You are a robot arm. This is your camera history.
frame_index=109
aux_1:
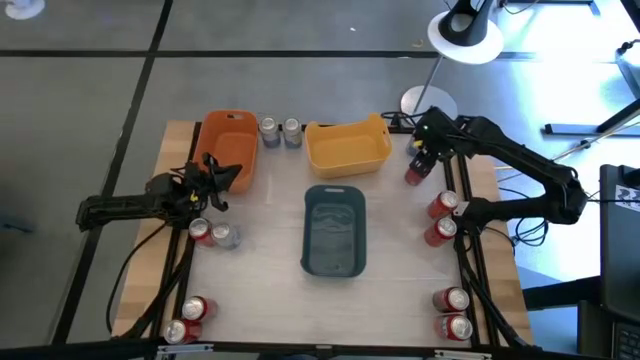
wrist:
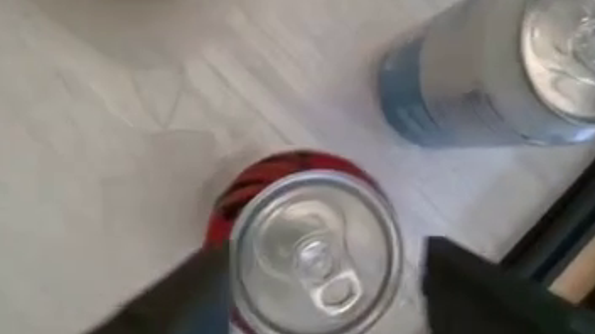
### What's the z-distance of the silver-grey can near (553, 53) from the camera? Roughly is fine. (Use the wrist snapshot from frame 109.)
18 cm, roughly.

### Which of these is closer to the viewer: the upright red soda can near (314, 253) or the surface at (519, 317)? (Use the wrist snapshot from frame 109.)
The surface at (519, 317) sits closer.

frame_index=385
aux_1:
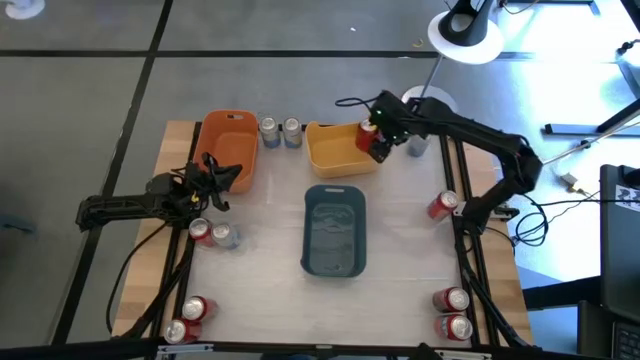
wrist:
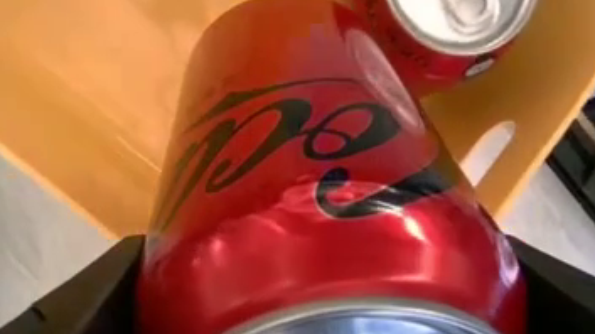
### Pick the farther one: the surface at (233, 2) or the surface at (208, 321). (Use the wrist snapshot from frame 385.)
the surface at (233, 2)

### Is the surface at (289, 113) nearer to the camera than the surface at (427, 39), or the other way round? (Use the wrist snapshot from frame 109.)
That would be the surface at (427, 39).

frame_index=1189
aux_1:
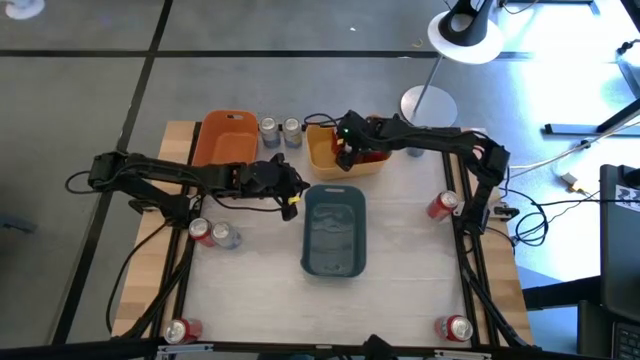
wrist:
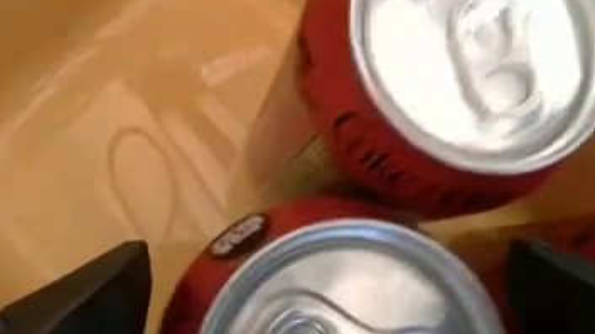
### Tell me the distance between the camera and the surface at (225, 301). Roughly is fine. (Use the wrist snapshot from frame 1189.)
The surface at (225, 301) sits about 9 cm away.

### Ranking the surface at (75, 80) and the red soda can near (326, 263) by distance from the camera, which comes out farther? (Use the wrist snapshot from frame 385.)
the surface at (75, 80)

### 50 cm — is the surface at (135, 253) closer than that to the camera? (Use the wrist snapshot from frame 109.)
Yes

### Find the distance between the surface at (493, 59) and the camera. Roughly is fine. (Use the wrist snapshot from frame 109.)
Roughly 19 cm.

